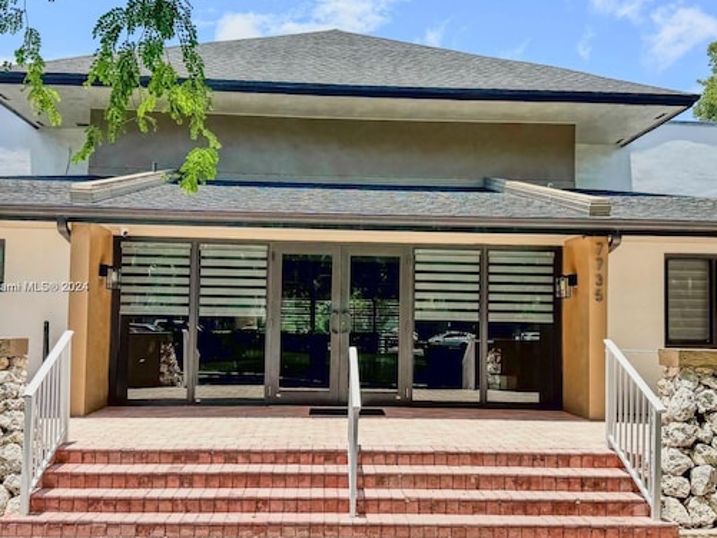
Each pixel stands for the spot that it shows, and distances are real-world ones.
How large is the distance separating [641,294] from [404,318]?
11.1 feet

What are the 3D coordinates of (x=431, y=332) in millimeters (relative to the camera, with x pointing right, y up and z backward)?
(1088, -950, -10259)

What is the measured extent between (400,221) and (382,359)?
2511 millimetres

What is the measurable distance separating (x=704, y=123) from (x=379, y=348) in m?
10.1

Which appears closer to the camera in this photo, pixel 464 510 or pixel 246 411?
pixel 464 510

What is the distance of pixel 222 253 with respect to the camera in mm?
10236

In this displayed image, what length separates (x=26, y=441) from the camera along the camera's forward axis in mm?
6022

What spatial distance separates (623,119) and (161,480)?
33.2 feet

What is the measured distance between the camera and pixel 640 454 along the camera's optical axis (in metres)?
6.61

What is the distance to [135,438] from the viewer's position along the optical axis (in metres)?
7.31

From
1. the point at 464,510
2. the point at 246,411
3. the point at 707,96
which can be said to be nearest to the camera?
the point at 464,510

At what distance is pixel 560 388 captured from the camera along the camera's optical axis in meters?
10.3

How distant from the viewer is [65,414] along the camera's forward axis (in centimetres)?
694

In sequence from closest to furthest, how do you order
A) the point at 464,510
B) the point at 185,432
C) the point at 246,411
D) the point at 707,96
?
the point at 464,510
the point at 185,432
the point at 246,411
the point at 707,96

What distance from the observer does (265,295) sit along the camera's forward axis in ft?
33.4

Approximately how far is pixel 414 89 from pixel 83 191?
18.3 feet

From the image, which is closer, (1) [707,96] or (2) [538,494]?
(2) [538,494]

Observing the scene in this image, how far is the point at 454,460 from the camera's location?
683 centimetres

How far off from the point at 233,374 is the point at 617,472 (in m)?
5.57

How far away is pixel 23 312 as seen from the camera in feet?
30.1

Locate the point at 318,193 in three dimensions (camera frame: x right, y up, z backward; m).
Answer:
(-0.59, 1.11, -10.27)

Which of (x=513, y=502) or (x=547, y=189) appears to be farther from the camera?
(x=547, y=189)

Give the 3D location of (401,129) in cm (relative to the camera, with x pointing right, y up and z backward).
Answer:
(76, 248, -1234)
